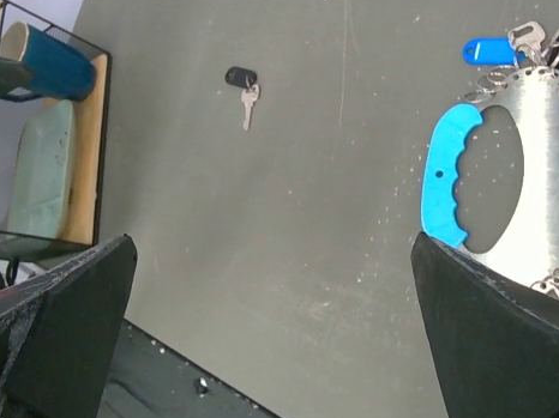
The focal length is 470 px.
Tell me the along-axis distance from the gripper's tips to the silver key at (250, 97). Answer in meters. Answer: Looks like 0.326 meters.
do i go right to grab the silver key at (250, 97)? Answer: No.
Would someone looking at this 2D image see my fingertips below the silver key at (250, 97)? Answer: Yes.
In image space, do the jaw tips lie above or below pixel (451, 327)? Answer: The jaw tips appear above pixel (451, 327) in the photo.
